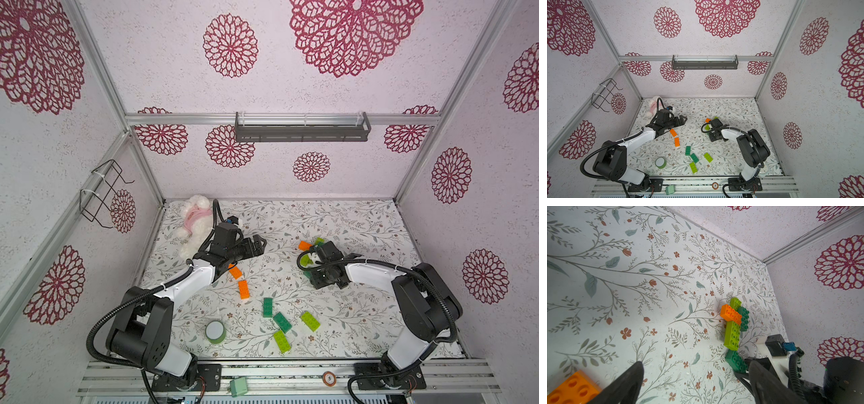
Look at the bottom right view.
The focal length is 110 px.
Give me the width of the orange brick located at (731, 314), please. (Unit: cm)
3.7 cm
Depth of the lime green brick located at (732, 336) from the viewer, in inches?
11.2 in
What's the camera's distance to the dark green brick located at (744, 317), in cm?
33.2 cm
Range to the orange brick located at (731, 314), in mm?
303 mm
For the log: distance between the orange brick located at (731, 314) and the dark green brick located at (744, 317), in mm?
56 mm
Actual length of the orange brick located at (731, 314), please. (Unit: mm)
71 mm
